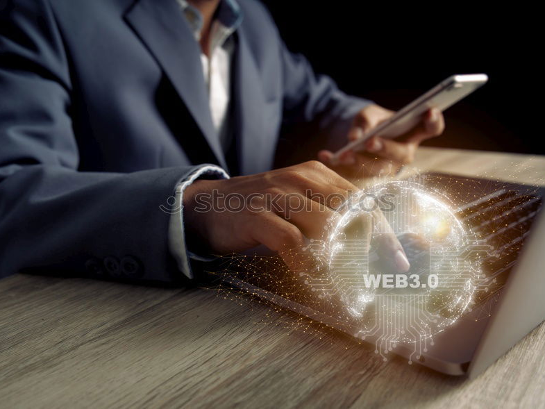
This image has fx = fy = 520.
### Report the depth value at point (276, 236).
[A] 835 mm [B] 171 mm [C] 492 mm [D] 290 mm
D

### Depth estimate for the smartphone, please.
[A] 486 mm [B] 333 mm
A

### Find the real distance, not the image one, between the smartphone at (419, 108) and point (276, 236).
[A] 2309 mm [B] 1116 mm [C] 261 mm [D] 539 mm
C

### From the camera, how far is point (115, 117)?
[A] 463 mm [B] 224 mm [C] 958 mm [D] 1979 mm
A

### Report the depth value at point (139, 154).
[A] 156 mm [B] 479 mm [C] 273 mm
B

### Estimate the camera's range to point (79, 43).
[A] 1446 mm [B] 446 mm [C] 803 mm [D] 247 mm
B

